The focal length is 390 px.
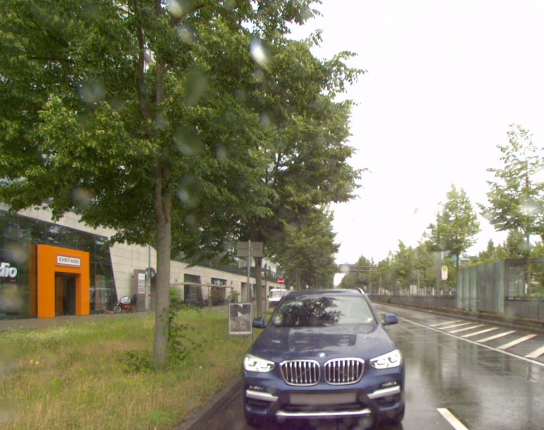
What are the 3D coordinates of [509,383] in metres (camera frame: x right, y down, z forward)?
(4.32, 2.98, 6.10)

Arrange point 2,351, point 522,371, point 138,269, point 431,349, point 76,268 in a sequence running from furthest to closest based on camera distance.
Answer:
point 138,269 > point 76,268 > point 431,349 > point 2,351 > point 522,371

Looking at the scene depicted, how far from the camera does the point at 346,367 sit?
365cm

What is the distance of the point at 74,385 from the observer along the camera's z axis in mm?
6470

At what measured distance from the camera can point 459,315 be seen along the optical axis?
73.7ft

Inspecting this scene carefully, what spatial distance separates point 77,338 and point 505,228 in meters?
16.0

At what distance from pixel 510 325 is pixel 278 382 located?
16.1 meters

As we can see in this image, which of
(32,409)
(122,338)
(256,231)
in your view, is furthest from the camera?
(256,231)

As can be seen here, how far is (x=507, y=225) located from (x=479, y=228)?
35.4ft

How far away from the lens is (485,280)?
19021 millimetres

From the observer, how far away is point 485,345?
10.6 meters

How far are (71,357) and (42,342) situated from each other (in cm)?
252

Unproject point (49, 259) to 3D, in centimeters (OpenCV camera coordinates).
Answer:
(-1197, 269, 2410)

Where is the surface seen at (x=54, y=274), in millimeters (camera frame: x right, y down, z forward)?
(-11926, 3561, 24275)

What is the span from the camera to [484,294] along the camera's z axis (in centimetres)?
1886

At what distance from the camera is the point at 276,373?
3832 millimetres

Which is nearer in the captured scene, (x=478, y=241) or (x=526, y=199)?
(x=526, y=199)

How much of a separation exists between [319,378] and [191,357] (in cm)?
560

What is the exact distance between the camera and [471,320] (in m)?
19.1

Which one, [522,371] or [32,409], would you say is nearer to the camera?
[32,409]

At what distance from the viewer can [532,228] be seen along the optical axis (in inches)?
588

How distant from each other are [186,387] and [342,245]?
31.0m

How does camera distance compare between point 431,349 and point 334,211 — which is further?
point 334,211
